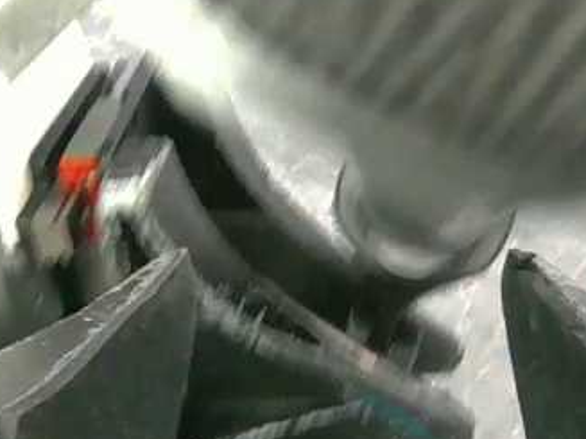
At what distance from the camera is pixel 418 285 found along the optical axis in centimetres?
20.1

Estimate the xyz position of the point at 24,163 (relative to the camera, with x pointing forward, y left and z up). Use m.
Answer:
(0.155, 0.052, 0.011)

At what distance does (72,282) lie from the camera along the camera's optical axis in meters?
0.17

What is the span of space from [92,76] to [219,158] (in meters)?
0.04

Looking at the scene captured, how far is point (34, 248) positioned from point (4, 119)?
0.03m

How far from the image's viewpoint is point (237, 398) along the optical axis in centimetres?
18.4

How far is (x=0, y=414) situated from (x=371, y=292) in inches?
5.88

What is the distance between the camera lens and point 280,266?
0.21 m

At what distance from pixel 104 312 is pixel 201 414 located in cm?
8.0

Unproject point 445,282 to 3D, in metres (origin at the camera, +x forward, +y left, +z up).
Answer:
(0.195, -0.039, -0.016)

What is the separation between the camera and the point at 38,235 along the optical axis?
0.16 meters

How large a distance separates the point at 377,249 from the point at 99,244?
0.213 ft

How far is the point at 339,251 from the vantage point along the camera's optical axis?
0.22 m

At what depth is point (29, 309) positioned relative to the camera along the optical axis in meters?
0.17

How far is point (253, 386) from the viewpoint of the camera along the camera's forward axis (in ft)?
0.60

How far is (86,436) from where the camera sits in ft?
0.31

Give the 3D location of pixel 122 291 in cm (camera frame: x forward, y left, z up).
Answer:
(12.3, 2.6, -1.1)

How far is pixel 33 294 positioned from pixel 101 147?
0.03 m
